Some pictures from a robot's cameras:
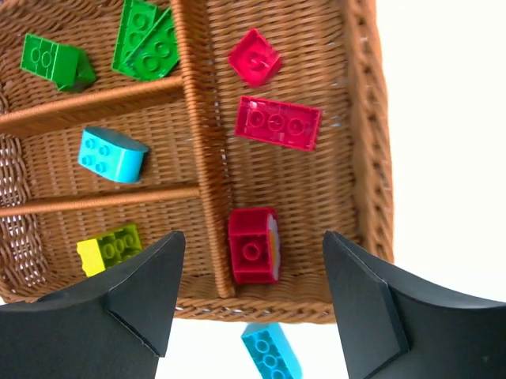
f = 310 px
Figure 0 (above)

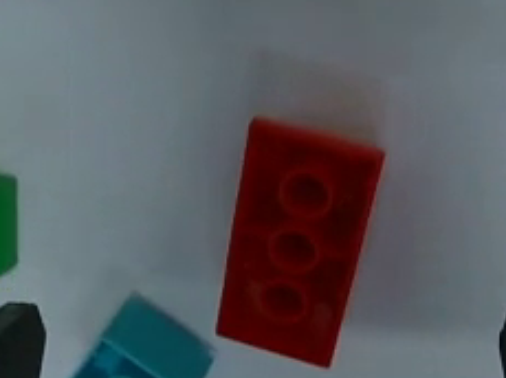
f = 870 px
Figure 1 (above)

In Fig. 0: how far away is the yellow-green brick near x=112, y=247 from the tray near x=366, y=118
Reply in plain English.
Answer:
My estimate is 240 millimeters.
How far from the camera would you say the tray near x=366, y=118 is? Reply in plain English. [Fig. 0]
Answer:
Estimated at 194 millimeters.
